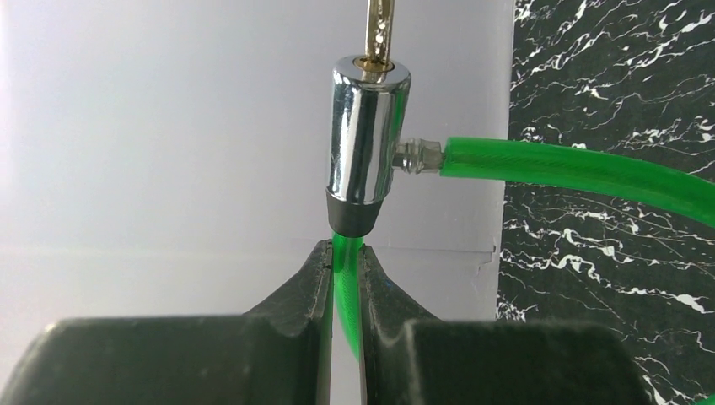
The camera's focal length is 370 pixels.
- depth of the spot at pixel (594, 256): 51 centimetres
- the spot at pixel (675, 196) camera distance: 12 centimetres
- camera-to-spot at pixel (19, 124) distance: 61 centimetres
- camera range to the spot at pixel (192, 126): 65 centimetres
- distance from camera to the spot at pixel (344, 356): 71 centimetres
